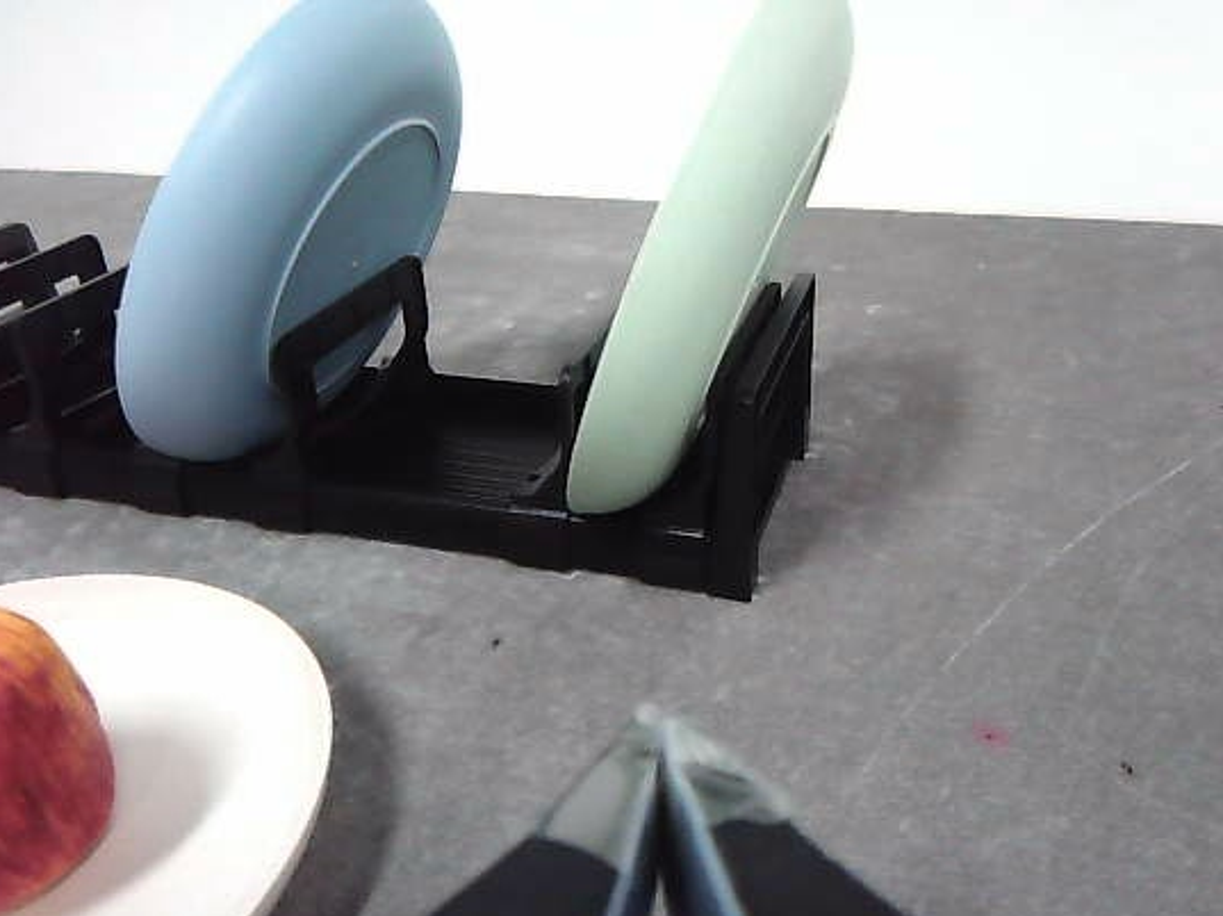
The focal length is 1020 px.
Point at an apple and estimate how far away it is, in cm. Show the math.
Pixel: (14, 762)
Edges: (14, 614), (14, 905)
Size in pixels = 905 - 614 = 291 px
Physical size ≈ 6.8 cm
Distance from the camera = focal length * physical size / size in pixels = 1020 * 6.8 / 291 = 23.8 cm
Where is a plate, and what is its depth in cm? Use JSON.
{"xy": [212, 696], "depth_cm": 31.1}
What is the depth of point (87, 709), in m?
0.263
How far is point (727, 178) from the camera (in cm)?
27.2
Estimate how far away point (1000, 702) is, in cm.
31.2
